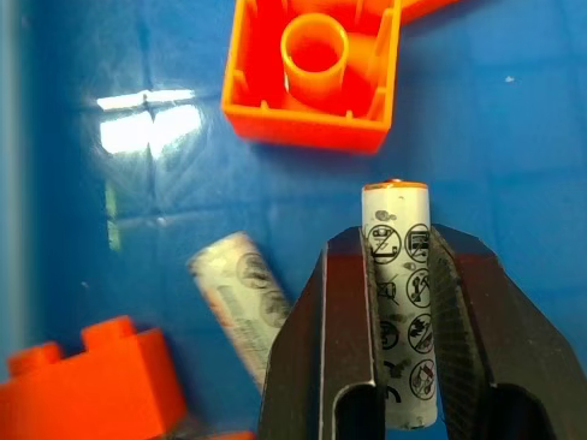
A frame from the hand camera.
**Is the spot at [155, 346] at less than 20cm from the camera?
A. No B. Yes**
B. Yes

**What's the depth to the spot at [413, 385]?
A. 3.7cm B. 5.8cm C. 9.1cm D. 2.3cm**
C. 9.1cm

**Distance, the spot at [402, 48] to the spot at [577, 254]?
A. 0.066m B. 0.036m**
A. 0.066m

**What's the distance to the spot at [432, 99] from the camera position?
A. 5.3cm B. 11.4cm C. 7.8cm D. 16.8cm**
B. 11.4cm

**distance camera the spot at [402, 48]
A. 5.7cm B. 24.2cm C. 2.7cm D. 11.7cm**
D. 11.7cm

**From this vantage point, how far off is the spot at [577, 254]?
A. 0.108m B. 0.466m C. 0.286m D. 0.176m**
A. 0.108m

